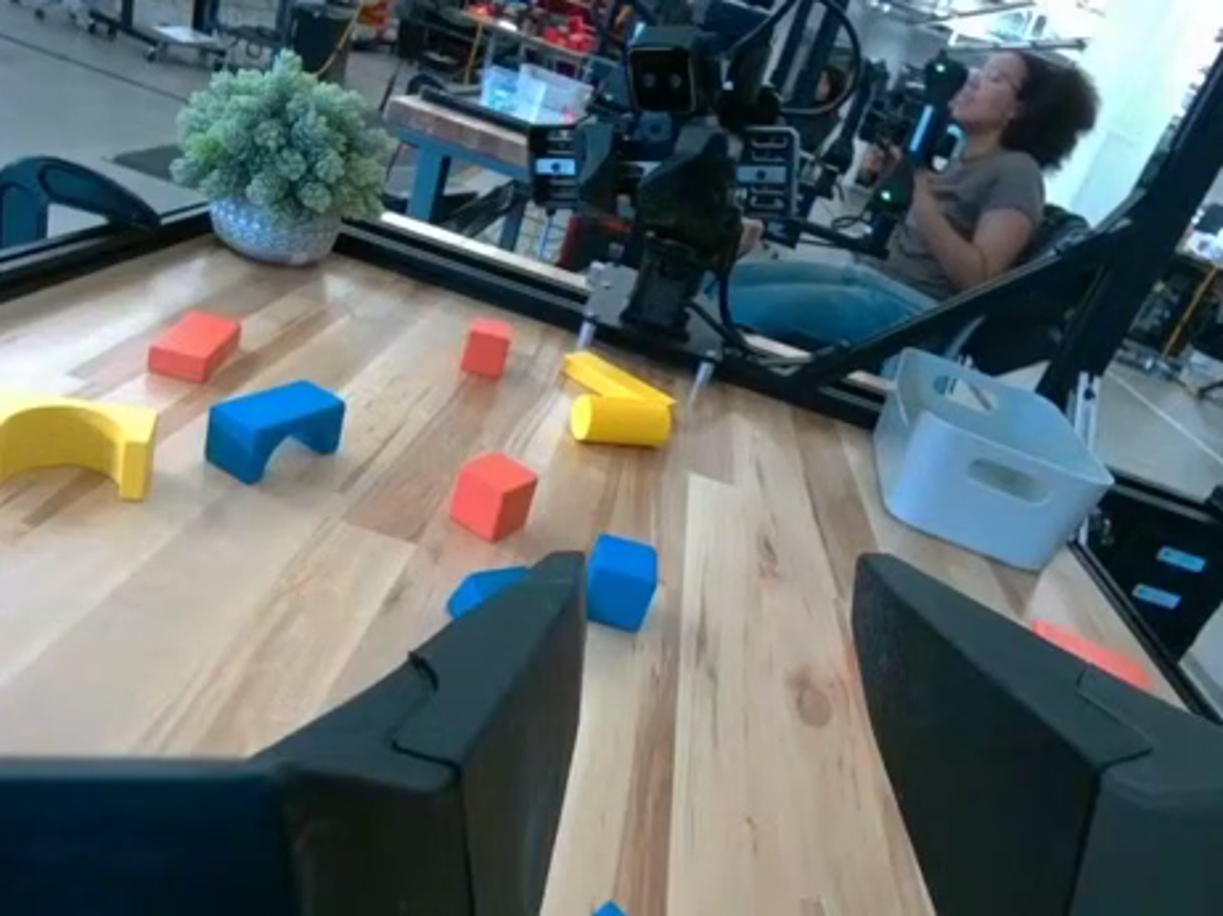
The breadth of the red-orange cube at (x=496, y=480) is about 37 mm.
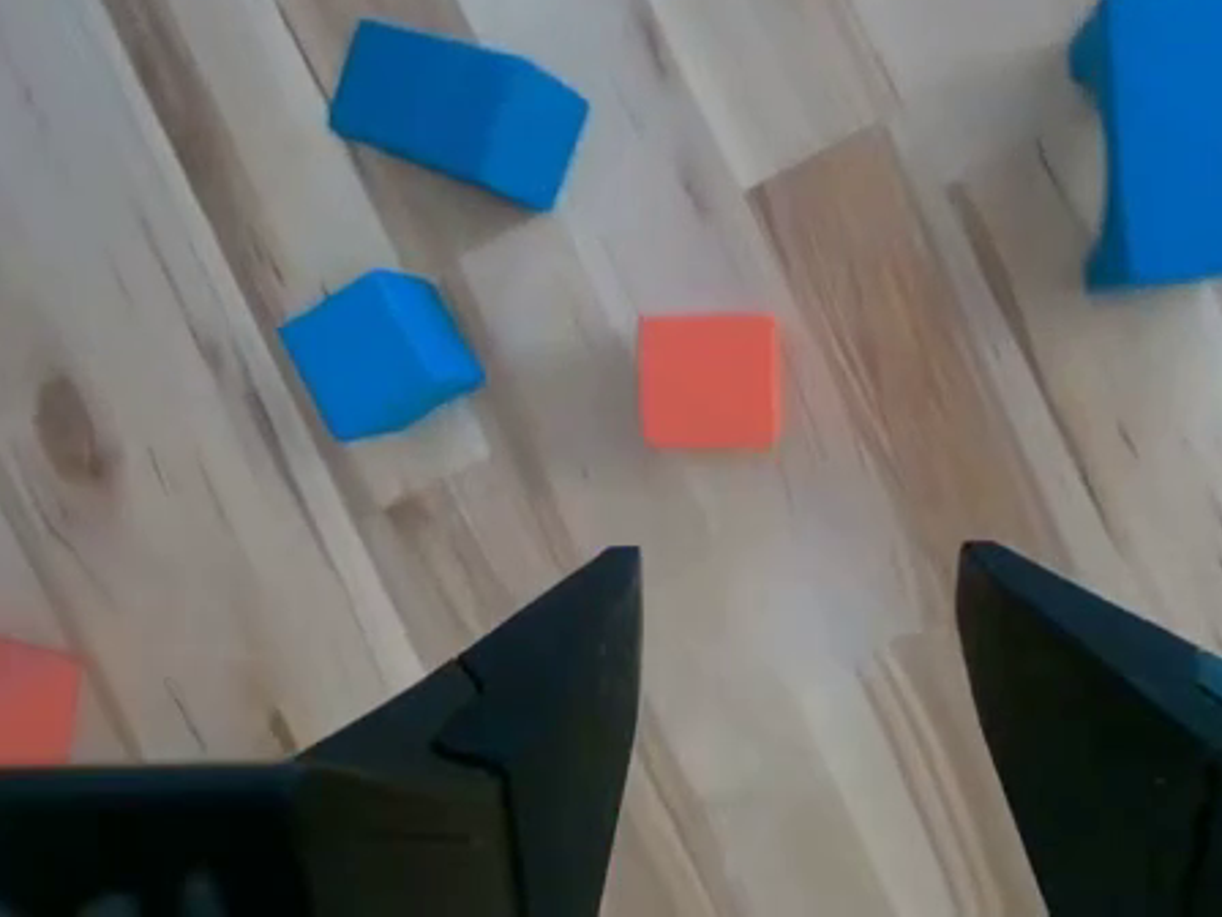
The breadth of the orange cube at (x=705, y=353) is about 31 mm.
